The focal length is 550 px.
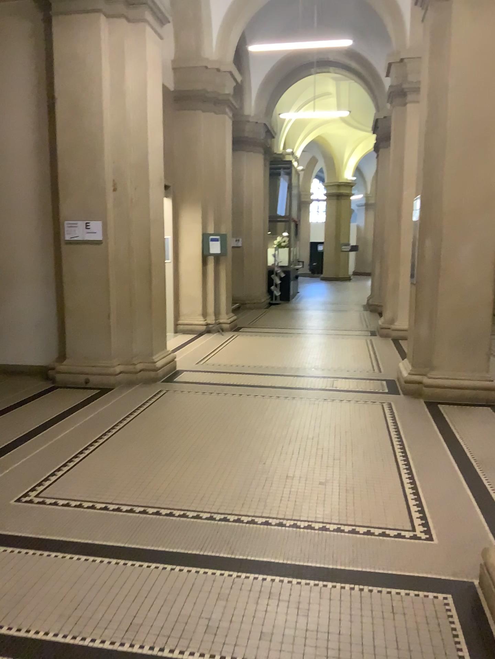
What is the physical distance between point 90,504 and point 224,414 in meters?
1.90

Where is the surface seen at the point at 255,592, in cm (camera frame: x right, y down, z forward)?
(4, 119, 241)

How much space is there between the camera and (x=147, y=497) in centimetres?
331

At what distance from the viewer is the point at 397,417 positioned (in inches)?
190

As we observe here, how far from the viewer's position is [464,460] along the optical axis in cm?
392

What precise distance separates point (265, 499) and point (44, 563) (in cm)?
128

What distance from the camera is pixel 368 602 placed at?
92.6 inches

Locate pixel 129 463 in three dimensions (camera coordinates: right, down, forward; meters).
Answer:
(-0.82, 0.98, 3.82)

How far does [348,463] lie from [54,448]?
215 centimetres

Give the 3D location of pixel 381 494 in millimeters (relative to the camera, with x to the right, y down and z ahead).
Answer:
(833, 1062, 3381)

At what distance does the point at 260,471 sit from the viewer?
3.72 metres

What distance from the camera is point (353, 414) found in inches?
193

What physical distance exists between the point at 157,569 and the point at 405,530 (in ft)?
4.34

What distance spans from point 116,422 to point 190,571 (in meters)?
2.31

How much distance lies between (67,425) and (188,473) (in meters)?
1.44

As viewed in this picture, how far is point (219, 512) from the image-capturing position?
10.3 ft

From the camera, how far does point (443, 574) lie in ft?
8.40

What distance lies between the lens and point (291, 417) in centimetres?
486
